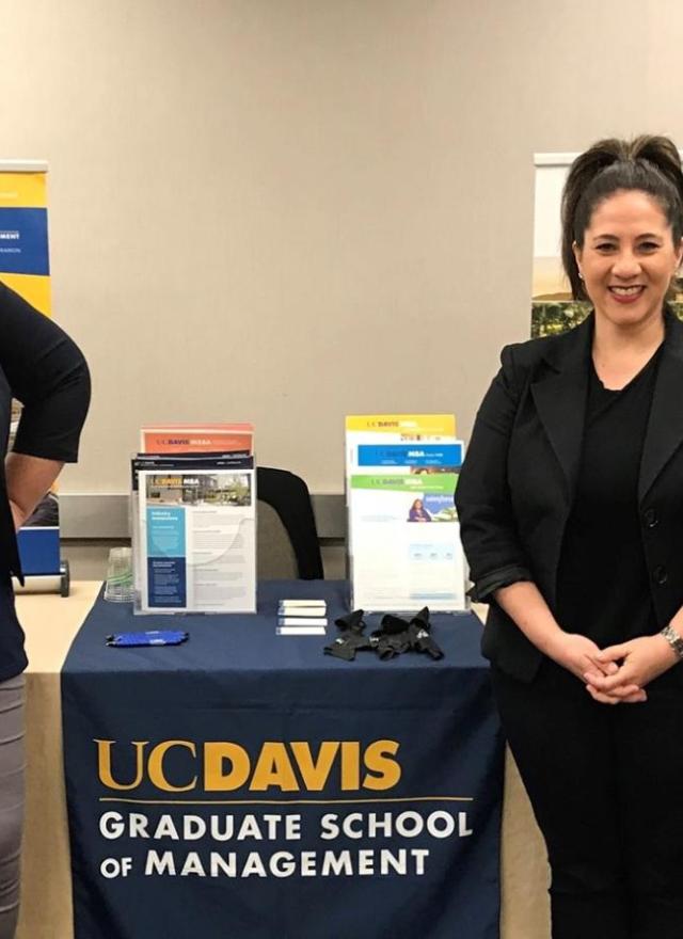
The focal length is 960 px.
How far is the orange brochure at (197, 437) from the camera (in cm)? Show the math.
Edges: (140, 441), (253, 438)
Actual size: about 23.5 cm
Size in the image = sqrt((253 - 140)^2 + (441 - 438)^2) = 113 px
Depth = focal length * actual size / size in the image = 960 * 23.5 / 113 = 199.6 cm
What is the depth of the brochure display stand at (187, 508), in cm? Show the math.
Edges: (194, 426), (194, 613)
Actual size: about 36.5 cm
Size in the image = 613 - 426 = 187 px
Depth = focal length * actual size / size in the image = 960 * 36.5 / 187 = 187.4 cm
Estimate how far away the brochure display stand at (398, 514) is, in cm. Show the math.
Edges: (403, 414), (409, 612)
Actual size: about 39.3 cm
Size in the image = sqrt((409 - 403)^2 + (612 - 414)^2) = 198 px
Depth = focal length * actual size / size in the image = 960 * 39.3 / 198 = 190.5 cm
